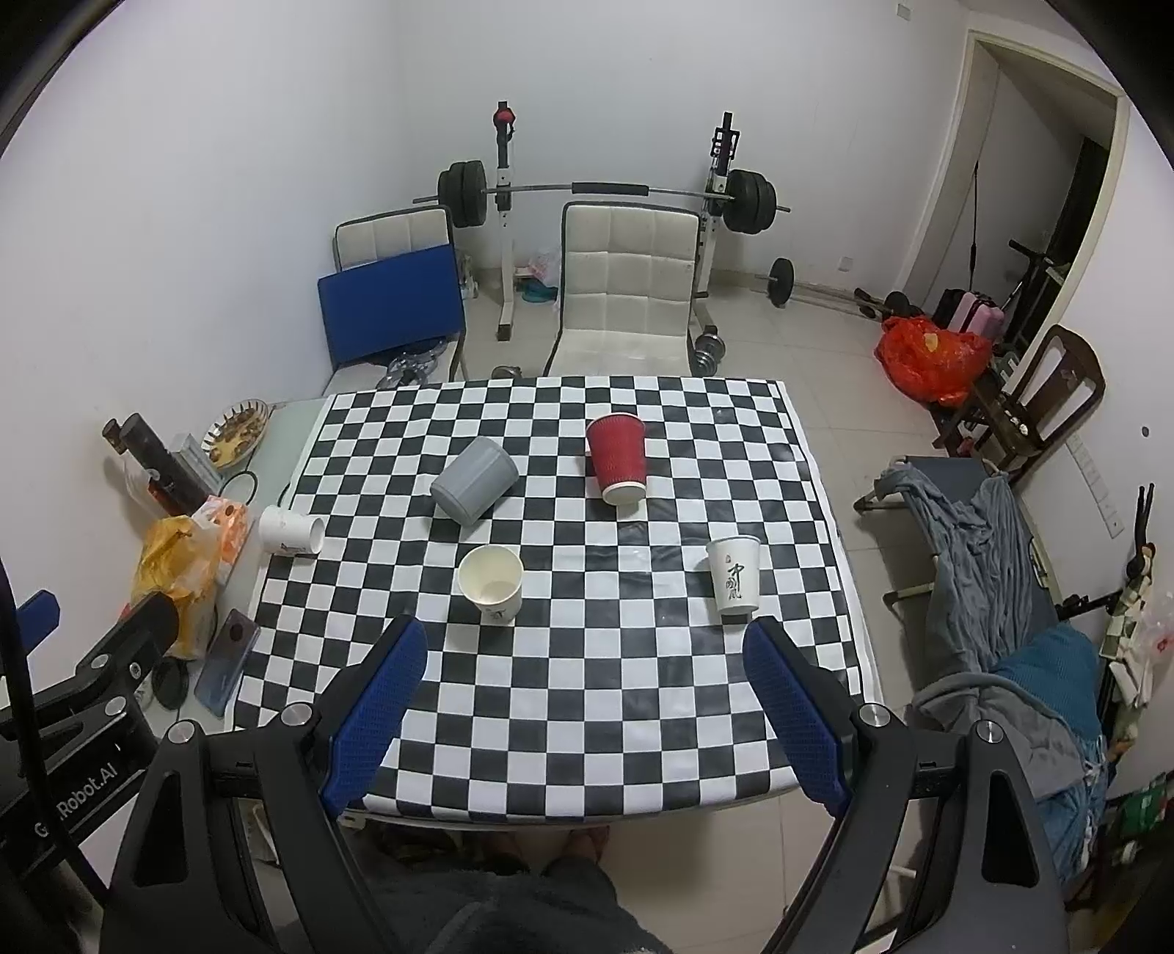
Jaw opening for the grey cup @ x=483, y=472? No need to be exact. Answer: Best guess: 8 cm.
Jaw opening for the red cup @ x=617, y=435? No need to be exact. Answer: Best guess: 7 cm.
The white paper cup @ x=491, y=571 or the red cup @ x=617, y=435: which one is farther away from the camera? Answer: The red cup is more distant.
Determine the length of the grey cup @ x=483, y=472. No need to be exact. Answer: Roughly 12 cm.
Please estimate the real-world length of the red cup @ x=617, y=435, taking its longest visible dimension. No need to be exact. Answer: Around 13 cm, longest side.
